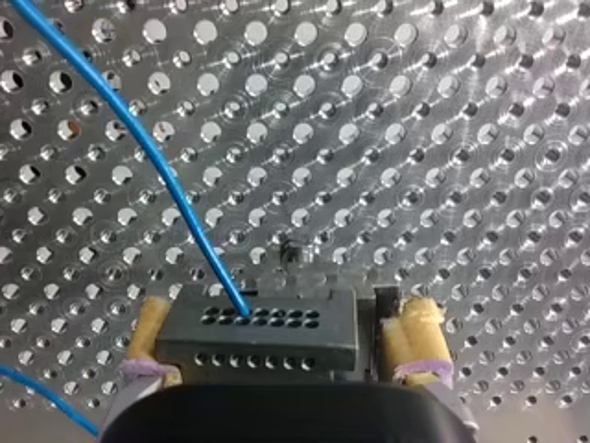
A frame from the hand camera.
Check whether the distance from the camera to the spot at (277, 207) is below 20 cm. no
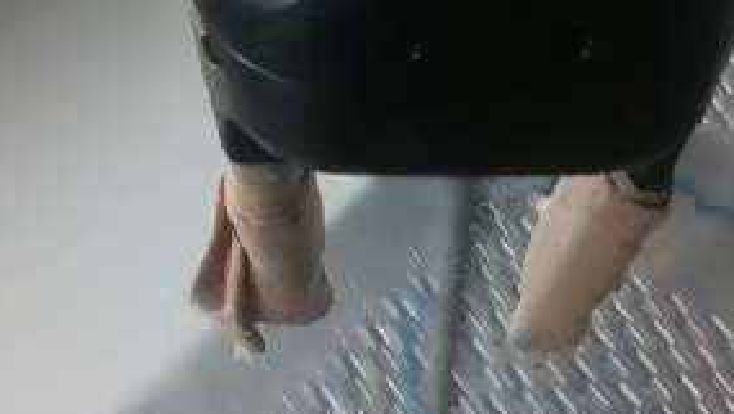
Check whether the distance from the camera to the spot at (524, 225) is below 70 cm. yes
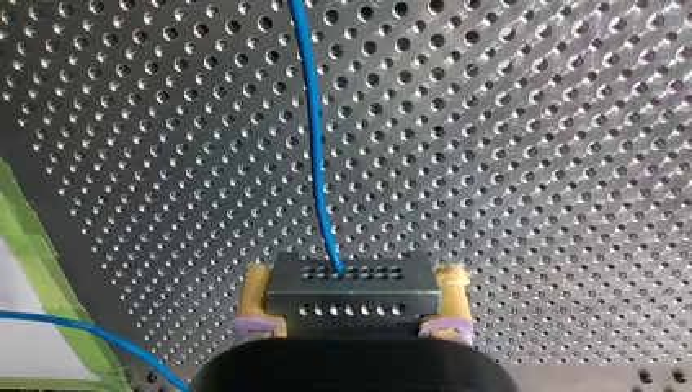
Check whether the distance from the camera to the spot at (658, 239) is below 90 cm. yes
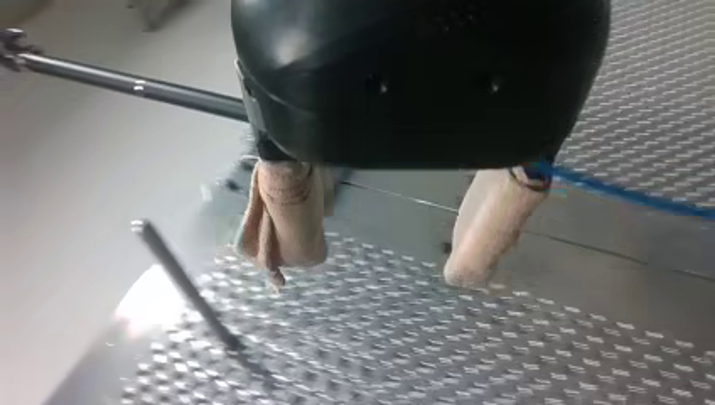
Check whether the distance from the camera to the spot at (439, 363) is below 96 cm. yes
